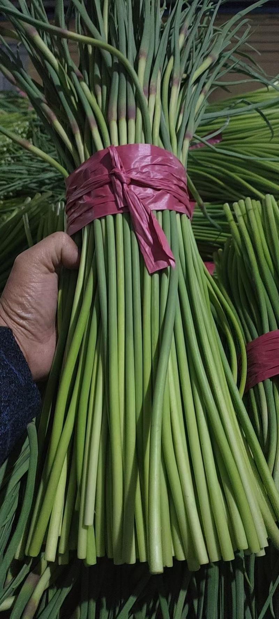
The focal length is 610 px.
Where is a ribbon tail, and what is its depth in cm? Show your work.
Location: (149, 234)
Opposite edges: (127, 187), (164, 268)
Size in the image = √((164 - 127)² + (268 - 187)²) = 89 px
Actual size ≈ 8.2 cm
Depth = focal length · actual size / size in the image = 610 · 8.2 / 89 = 56.2 cm
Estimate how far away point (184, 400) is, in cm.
52.0
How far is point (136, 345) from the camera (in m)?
0.531
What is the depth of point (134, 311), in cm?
54.4
